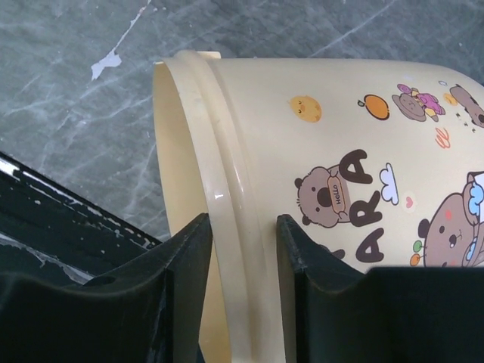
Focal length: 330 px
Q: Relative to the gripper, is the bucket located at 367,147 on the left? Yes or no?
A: No
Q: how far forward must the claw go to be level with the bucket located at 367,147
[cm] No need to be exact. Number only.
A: 4
